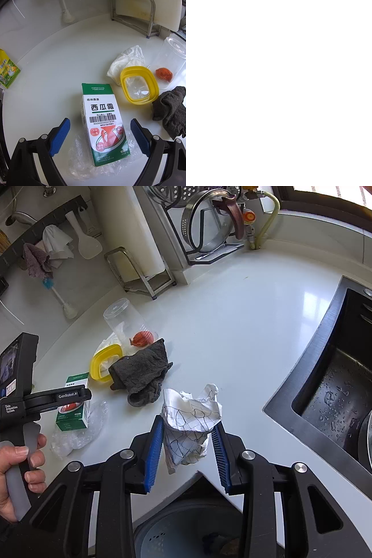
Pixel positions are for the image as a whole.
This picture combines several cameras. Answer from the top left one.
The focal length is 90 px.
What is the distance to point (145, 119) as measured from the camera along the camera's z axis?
130 millimetres

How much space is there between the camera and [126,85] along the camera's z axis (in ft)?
0.51

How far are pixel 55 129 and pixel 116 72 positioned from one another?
0.14 metres

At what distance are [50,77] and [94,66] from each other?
119 mm

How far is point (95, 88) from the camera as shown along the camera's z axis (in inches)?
5.29

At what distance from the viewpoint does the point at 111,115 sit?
0.11 m

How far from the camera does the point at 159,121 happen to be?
0.12 metres

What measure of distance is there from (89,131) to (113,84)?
0.10 m

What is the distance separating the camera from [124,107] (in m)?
0.15

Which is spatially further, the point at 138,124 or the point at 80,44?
the point at 80,44

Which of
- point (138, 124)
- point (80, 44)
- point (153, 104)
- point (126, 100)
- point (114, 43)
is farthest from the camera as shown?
point (80, 44)

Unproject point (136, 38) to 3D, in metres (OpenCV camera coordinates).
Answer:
(0.137, -0.184, 0.222)

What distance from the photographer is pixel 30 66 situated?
10.76 inches

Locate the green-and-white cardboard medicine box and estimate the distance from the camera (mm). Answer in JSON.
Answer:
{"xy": [102, 126], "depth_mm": 103}

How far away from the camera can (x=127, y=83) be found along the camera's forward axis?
0.16 meters

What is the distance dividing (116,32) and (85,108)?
28.9 centimetres

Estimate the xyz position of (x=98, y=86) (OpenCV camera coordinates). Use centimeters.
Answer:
(0.8, -1.0, 13.8)

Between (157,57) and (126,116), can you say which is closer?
(126,116)
